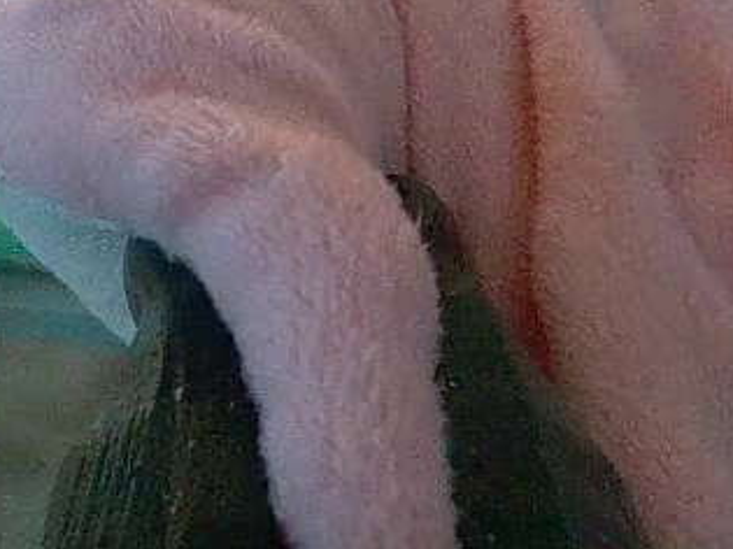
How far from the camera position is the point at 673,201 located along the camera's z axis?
102 millimetres

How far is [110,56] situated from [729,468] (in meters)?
0.060

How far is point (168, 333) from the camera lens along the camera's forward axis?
6.4 centimetres

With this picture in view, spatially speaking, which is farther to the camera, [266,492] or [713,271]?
[713,271]

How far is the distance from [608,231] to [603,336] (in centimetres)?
1.1

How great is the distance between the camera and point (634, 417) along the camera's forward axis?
81 mm

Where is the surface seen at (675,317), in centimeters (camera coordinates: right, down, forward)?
(2.7, 0.4, 8.7)

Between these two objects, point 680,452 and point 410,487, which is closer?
point 410,487

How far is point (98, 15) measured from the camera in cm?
7.3

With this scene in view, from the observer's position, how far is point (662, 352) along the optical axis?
0.085m

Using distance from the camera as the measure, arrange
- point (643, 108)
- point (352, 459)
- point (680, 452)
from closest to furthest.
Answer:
point (352, 459), point (680, 452), point (643, 108)

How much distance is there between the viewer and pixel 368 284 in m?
0.062

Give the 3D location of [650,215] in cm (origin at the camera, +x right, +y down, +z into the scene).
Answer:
(2.7, -0.6, 9.4)

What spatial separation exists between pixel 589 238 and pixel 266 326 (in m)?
0.041

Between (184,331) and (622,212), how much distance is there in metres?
0.047

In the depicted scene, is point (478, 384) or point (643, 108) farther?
point (643, 108)

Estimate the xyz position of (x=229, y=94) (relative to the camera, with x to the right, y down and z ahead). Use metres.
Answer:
(-0.011, -0.014, 0.071)

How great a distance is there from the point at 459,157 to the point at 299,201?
0.037 m

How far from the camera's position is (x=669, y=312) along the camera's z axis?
8.7 cm

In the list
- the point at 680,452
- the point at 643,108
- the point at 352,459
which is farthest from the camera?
the point at 643,108

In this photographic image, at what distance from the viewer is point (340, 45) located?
89mm

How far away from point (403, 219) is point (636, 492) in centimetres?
2.9

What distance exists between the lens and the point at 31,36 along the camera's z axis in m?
0.075
